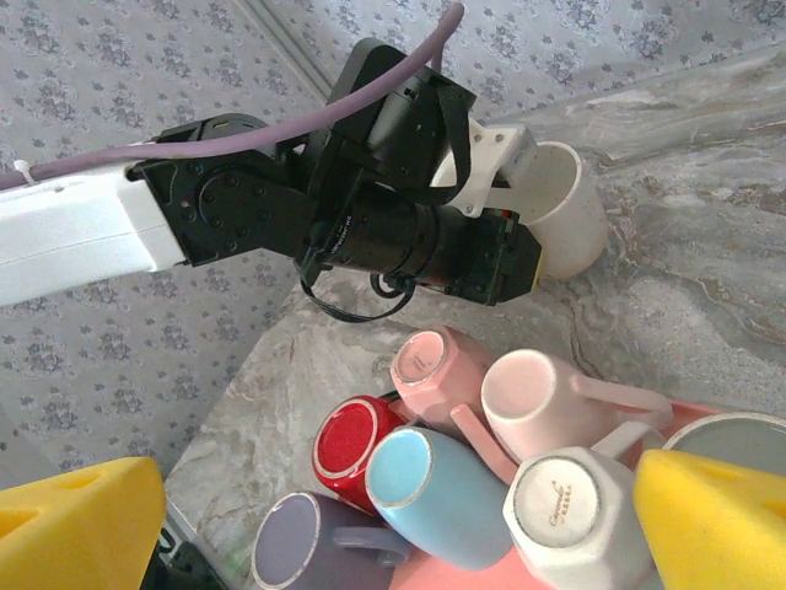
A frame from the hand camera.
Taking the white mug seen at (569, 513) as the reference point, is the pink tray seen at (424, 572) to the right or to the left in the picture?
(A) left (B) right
A
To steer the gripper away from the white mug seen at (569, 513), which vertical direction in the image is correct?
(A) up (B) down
A
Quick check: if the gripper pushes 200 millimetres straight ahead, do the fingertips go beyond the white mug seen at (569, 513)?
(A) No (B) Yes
B
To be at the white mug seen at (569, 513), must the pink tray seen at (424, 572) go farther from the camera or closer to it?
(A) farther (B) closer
B
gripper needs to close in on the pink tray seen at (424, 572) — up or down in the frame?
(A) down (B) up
A
